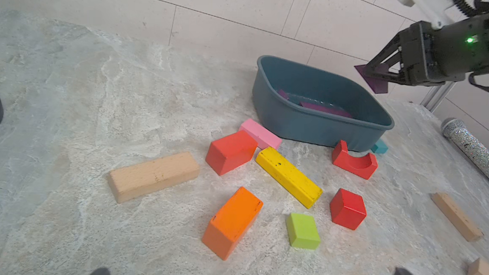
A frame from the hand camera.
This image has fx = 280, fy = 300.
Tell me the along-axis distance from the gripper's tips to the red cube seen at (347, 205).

About 20.4 cm.

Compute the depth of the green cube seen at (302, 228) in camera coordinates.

About 31.7 cm.

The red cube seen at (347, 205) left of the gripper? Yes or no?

No.

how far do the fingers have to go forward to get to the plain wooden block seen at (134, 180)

About 16.4 cm.

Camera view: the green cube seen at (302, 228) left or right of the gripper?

Right.

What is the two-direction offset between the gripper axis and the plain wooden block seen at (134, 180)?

Left: 12.0 cm / down: 10.0 cm.

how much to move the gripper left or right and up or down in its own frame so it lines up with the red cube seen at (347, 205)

Right: 11.5 cm / down: 17.0 cm.

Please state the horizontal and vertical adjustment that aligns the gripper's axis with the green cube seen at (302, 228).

Right: 5.3 cm / down: 16.5 cm.

